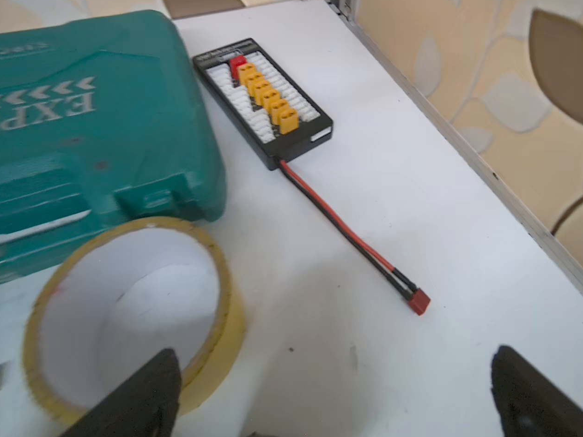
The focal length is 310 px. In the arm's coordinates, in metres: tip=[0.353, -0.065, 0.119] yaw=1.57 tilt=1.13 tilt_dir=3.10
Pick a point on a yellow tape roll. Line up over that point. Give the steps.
Yellow tape roll: pixel (128, 317)
Going straight down, the gripper lands at: (310, 410)
Gap right in the picture ≈ -0.113 m
Gap up in the picture ≈ 0.043 m
Picture right, in the arm's axes = (cos(yaw), sin(yaw)) = (cos(1.57), sin(1.57)) = (0.001, 1.000)
Picture up, in the arm's axes = (-sin(yaw), cos(yaw)) = (-1.000, 0.001)
Move = gap right × picture right + gap up × picture up = -0.113 × (0.001, 1.000) + 0.043 × (-1.000, 0.001) = (-0.043, -0.113) m
Target = tip + move = (0.353, -0.065) + (-0.043, -0.113) = (0.310, -0.178) m
Distance to move = √((-0.043)² + (-0.113)²) = 0.121 m
Lined up before the move (within 0.02 m)? 0.121 ≥ 0.02, so no
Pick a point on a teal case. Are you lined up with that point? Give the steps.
Teal case: pixel (22, 135)
Going straight down, the gripper lands at: (310, 410)
Gap right in the picture ≈ -0.183 m
Gap up in the picture ≈ 0.123 m
Picture right, in the arm's axes = (cos(yaw), sin(yaw)) = (cos(1.57), sin(1.57)) = (0.001, 1.000)
Picture up, in the arm's axes = (-sin(yaw), cos(yaw)) = (-1.000, 0.001)
Move = gap right × picture right + gap up × picture up = -0.183 × (0.001, 1.000) + 0.123 × (-1.000, 0.001) = (-0.123, -0.183) m
Target = tip + move = (0.353, -0.065) + (-0.123, -0.183) = (0.230, -0.248) m
Distance to move = √((-0.123)² + (-0.183)²) = 0.220 m
Lined up (within 0.02 m)? 0.220 ≥ 0.02, so no
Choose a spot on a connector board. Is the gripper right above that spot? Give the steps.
Connector board: pixel (263, 97)
Going straight down, the gripper lands at: (310, 410)
Gap right in the picture ≈ -0.051 m
Gap up in the picture ≈ 0.217 m
Picture right, in the arm's axes = (cos(yaw), sin(yaw)) = (cos(1.57), sin(1.57)) = (0.001, 1.000)
Picture up, in the arm's axes = (-sin(yaw), cos(yaw)) = (-1.000, 0.001)
Move = gap right × picture right + gap up × picture up = -0.051 × (0.001, 1.000) + 0.217 × (-1.000, 0.001) = (-0.217, -0.051) m
Target = tip + move = (0.353, -0.065) + (-0.217, -0.051) = (0.136, -0.116) m
Distance to move = √((-0.217)² + (-0.051)²) = 0.223 m
Lined up (within 0.02 m)? 0.223 ≥ 0.02, so no
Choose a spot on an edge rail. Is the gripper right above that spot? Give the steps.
Edge rail: pixel (551, 245)
Going straight down, the gripper lands at: (310, 410)
Gap right in the picture ≈ 0.207 m
Gap up in the picture ≈ 0.117 m
Picture right, in the arm's axes = (cos(yaw), sin(yaw)) = (cos(1.57), sin(1.57)) = (0.001, 1.000)
Picture up, in the arm's axes = (-sin(yaw), cos(yaw)) = (-1.000, 0.001)
Move = gap right × picture right + gap up × picture up = 0.207 × (0.001, 1.000) + 0.117 × (-1.000, 0.001) = (-0.117, 0.207) m
Target = tip + move = (0.353, -0.065) + (-0.117, 0.207) = (0.236, 0.142) m
Distance to move = √((-0.117)² + 0.207²) = 0.238 m
Lined up (within 0.02 m)? 0.238 ≥ 0.02, so no
